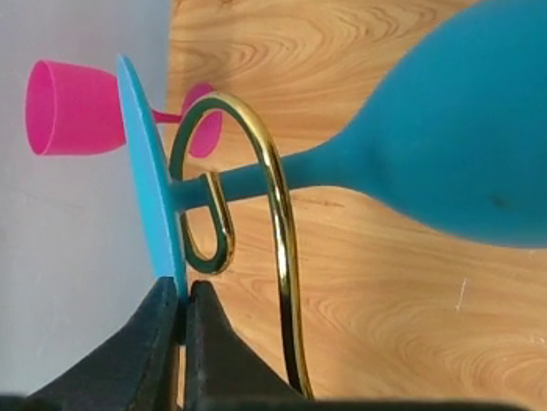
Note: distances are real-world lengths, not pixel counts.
dist the point at (x=408, y=396) to the point at (x=382, y=353)? A rough figure will do. Roughly 33 millimeters.
depth from camera for the point at (x=77, y=36)
A rough figure will do. The point at (x=77, y=36) sits about 656 millimeters away.
Estimate depth: the point at (x=382, y=353). A rough figure will do. Maybe 436 millimeters.
If you measured from the camera, would the point at (x=408, y=396) or the point at (x=269, y=286) be closer? The point at (x=408, y=396) is the nearer one.
what depth is the point at (x=239, y=280) at
A rough figure will do. The point at (x=239, y=280) sits about 568 millimeters away.
Compared with the point at (x=124, y=335), is the point at (x=446, y=253) farther from the camera? Reply YES or NO. YES
